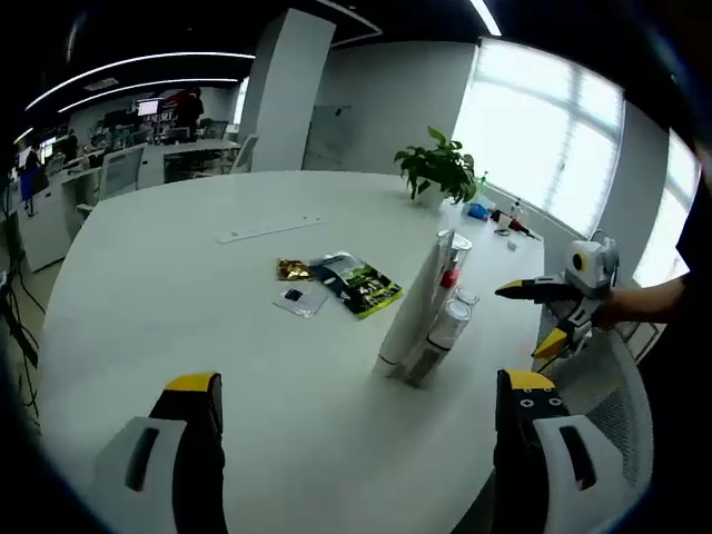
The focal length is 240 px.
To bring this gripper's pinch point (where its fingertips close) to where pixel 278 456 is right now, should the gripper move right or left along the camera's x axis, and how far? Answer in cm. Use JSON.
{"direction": "left", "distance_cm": 7.3}

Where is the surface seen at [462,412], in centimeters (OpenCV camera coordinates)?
(12.5, 17.9, 22.9)

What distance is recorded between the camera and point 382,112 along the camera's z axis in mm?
2573

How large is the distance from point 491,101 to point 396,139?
1.261 meters

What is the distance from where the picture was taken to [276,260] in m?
0.412

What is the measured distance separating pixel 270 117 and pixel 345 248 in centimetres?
264.9

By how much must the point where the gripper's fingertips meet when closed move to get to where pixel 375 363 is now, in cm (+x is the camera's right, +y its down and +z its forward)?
(2.1, 7.0, 15.3)

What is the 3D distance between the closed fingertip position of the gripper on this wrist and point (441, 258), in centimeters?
9.7

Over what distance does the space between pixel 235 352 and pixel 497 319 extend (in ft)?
1.501

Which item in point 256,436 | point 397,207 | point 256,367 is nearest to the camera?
point 256,436

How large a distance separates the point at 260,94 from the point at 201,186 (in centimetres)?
222.1

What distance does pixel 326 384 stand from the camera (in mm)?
238

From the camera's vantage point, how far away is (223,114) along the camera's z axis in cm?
425.6

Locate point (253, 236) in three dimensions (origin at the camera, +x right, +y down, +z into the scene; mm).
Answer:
(-231, -65, 466)

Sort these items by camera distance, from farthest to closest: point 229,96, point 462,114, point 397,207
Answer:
1. point 229,96
2. point 462,114
3. point 397,207

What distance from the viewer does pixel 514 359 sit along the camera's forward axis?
317mm

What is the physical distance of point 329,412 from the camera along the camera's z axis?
0.209m

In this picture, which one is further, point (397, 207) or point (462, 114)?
point (462, 114)

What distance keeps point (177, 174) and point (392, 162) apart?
289.2 centimetres

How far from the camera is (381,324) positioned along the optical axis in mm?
339

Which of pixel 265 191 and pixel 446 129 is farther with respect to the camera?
pixel 446 129

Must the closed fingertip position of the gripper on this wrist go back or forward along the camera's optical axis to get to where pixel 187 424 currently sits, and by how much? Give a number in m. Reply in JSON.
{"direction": "back", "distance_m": 0.074}

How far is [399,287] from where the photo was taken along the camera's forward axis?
0.422 m

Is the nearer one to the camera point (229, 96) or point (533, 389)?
point (533, 389)

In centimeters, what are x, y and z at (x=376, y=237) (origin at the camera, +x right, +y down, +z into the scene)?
(4.1, -7.4, 59.6)

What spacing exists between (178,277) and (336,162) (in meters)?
3.381

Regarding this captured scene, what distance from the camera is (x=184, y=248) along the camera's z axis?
1.222 feet
